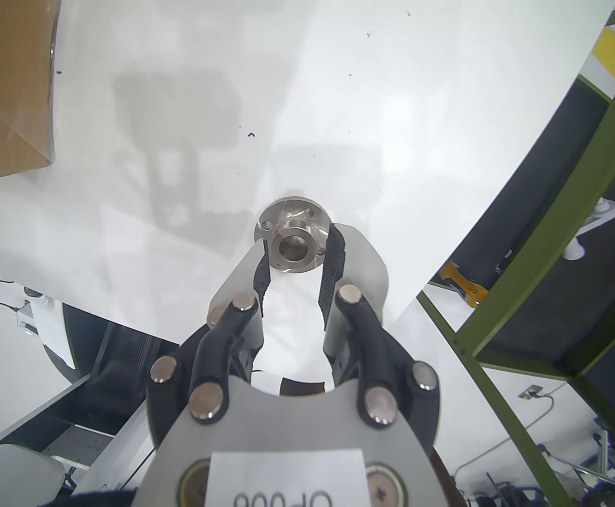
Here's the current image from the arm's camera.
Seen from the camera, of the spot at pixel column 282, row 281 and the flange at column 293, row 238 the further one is the spot at pixel column 282, row 281.
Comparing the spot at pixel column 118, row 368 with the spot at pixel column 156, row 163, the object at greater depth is the spot at pixel column 118, row 368.
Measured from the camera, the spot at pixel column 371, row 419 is 2.1 inches away.
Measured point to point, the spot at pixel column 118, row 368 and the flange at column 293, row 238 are 29.1 inches apart.
